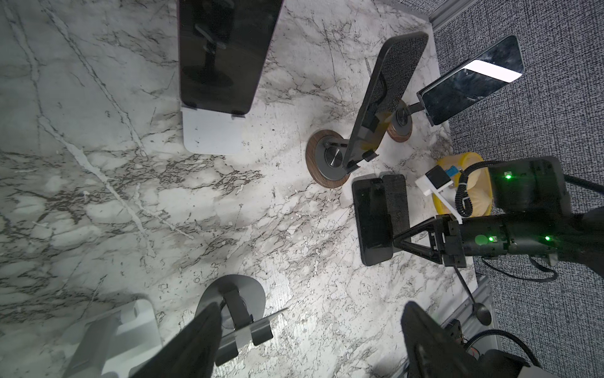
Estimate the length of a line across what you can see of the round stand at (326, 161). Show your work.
Actual size ≈ 9.2 cm
Edge pixels: (322, 130), (330, 188)
Size in pixels = √((330 - 322)² + (188 - 130)²) = 59 px
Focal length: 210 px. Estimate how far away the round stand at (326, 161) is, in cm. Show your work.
Depth = focal length · actual size / size in pixels = 210 · 9.2 / 59 = 32.7 cm
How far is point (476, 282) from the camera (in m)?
0.594
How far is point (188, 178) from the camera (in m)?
0.253
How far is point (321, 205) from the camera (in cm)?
34.7
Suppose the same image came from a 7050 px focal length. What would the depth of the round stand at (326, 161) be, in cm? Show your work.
Depth = focal length · actual size / size in pixels = 7050 · 9.2 / 59 = 1099.3 cm
